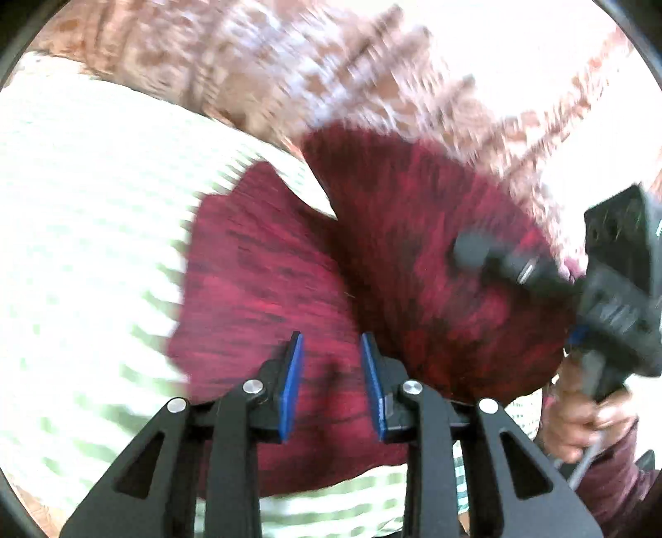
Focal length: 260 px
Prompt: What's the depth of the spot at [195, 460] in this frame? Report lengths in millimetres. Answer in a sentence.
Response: It's roughly 51 mm from the lens.

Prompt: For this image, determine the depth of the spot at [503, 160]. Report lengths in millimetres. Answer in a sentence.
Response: I'd estimate 417 mm.

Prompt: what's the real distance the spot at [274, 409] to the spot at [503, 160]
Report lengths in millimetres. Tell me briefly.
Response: Around 600 mm, point to point.

